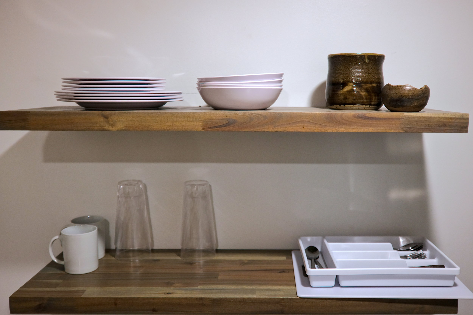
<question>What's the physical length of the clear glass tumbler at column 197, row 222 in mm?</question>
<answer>I'd put the clear glass tumbler at column 197, row 222 at 182 millimeters.</answer>
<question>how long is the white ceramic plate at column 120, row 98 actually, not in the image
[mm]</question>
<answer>Probably 232 millimeters.</answer>
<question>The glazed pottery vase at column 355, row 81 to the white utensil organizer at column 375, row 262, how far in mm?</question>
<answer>It comes to 366 millimeters.</answer>
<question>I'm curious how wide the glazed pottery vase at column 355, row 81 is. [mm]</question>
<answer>About 141 millimeters, judging by the image.</answer>
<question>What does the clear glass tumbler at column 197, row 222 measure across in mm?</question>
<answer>Around 72 millimeters across.</answer>
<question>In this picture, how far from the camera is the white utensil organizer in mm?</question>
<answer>About 1021 millimeters.</answer>
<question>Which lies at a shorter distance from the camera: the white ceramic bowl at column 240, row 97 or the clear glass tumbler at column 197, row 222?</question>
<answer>The white ceramic bowl sits closer.</answer>
